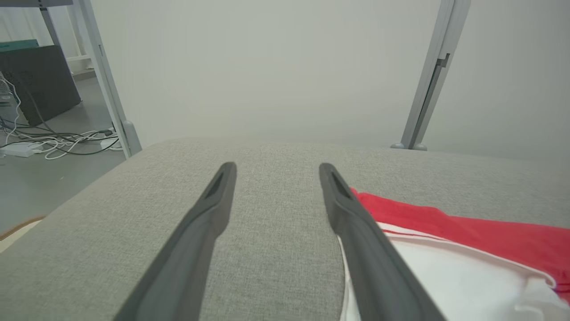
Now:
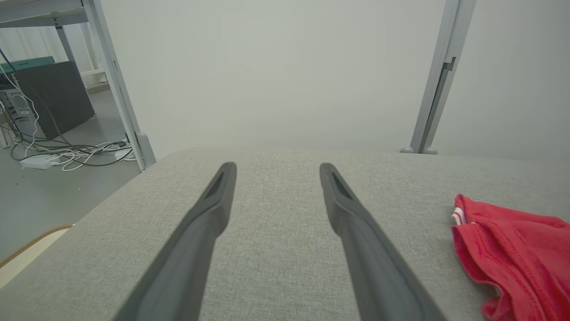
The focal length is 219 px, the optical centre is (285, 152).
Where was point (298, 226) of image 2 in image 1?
[283, 220]
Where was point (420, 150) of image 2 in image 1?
[411, 146]
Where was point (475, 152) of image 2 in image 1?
[464, 150]
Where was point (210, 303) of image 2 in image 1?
hidden
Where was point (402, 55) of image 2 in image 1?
[396, 50]
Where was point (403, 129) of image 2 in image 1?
[394, 124]
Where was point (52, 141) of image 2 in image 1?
[35, 128]
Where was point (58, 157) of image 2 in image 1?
[40, 144]
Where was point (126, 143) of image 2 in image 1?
[113, 132]
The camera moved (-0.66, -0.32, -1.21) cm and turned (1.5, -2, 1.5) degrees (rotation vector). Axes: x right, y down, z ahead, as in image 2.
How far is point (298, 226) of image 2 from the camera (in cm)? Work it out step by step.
Match in image 1: (283, 220)
Lens distortion: small
Without the rotation = (283, 220) rotated by (-1.5, 2, -1.5) degrees = (293, 226)
Parallax in x = 293 - 298 = -5 px, too small to triangulate
Estimated depth ≈ 24.4 cm
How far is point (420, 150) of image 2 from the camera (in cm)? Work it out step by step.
Match in image 1: (411, 146)
Lens distortion: small
Without the rotation = (411, 146) rotated by (-1.5, 2, -1.5) degrees = (421, 148)
Parallax in y = 148 - 150 = -2 px, too small to triangulate
Estimated depth ≈ 70.7 cm
